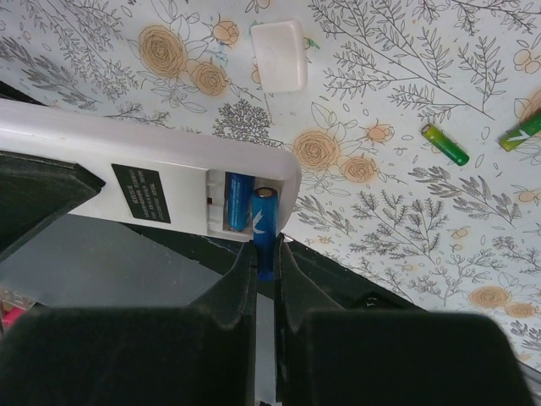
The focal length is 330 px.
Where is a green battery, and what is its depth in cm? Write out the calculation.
Position in the image: (431, 133)
Edge pixels: (423, 126), (466, 163)
Apparent span = √((466 - 423)² + (163 - 126)²) = 57 px
True span ≈ 4.6 cm
Distance = focal length × true span / apparent span = 330 × 4.6 / 57 = 26.6 cm
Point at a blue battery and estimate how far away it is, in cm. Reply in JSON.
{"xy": [265, 196], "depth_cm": 12.5}
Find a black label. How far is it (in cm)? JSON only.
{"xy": [139, 183], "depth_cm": 12.5}
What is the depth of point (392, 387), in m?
0.030
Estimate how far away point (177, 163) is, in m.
0.115
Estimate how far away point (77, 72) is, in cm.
28.8
